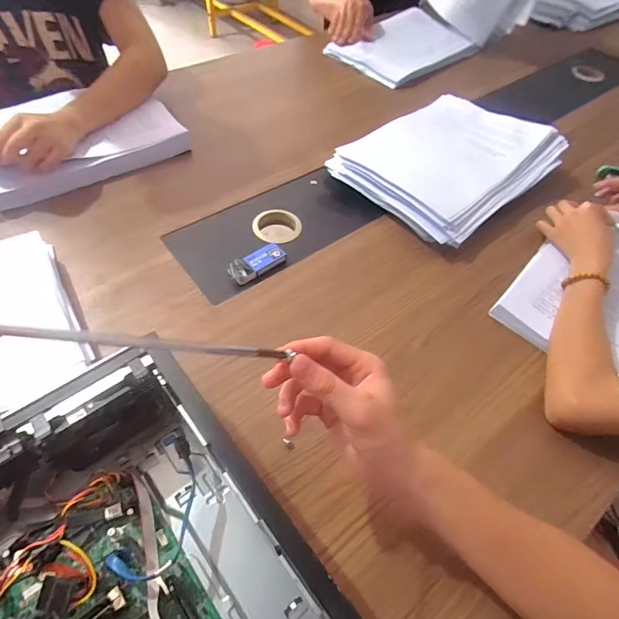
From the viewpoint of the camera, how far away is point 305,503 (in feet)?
1.269

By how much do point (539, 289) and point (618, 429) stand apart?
20.1 centimetres

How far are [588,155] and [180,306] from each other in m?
1.216

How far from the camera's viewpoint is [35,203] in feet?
1.959

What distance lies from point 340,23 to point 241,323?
93.0 cm

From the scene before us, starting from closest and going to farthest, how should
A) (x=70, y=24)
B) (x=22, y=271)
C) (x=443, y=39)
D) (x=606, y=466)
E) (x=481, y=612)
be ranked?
1. (x=481, y=612)
2. (x=606, y=466)
3. (x=22, y=271)
4. (x=70, y=24)
5. (x=443, y=39)

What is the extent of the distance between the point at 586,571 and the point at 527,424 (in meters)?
0.156

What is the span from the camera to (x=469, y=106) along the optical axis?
2.653 ft

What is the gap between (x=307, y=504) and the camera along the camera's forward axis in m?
0.386

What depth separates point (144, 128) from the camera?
27.80 inches

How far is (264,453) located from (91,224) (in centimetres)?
42.1

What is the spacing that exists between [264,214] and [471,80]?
34.63 inches

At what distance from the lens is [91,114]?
2.165 feet

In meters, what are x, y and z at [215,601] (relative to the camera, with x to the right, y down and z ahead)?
(-0.077, 0.237, 0.335)

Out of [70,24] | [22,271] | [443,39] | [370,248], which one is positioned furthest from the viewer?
[443,39]

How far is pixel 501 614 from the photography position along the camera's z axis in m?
0.344

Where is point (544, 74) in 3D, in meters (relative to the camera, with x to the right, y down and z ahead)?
(0.639, -0.639, 1.123)

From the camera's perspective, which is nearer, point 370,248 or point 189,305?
point 189,305

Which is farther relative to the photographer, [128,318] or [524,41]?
[524,41]

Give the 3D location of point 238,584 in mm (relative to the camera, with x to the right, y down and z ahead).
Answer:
(-59, 228, 342)

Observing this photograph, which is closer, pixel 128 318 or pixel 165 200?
pixel 128 318

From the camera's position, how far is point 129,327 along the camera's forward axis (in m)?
0.484

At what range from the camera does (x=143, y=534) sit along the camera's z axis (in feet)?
1.137
